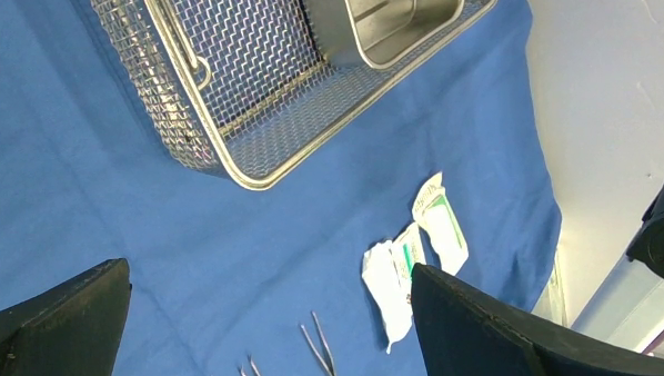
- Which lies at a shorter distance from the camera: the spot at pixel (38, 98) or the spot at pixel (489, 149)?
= spot at pixel (38, 98)
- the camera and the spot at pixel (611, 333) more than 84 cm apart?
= No
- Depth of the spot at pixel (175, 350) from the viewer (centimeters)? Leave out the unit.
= 30.1
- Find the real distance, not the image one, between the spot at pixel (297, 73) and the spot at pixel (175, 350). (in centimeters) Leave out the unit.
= 21.5
